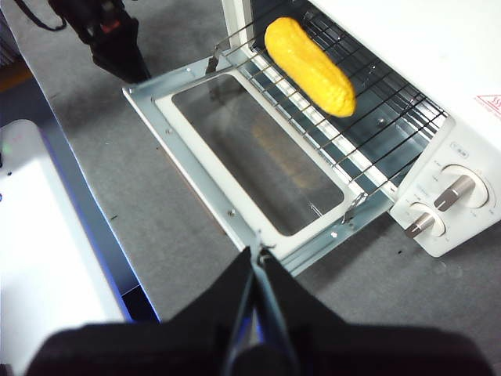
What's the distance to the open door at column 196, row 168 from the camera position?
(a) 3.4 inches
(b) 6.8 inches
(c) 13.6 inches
c
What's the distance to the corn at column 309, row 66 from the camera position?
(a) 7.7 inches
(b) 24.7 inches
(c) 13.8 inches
c
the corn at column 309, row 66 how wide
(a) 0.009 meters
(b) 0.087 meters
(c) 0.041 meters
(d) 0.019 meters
c
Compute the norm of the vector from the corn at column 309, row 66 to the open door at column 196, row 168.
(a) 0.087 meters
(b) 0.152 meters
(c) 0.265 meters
b
